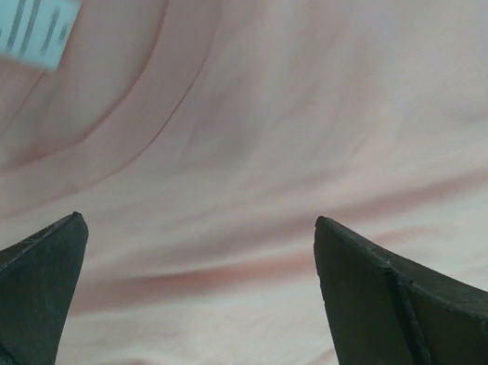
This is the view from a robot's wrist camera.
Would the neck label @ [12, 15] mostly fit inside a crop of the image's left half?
yes

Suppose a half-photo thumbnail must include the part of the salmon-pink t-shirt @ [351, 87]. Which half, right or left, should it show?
right

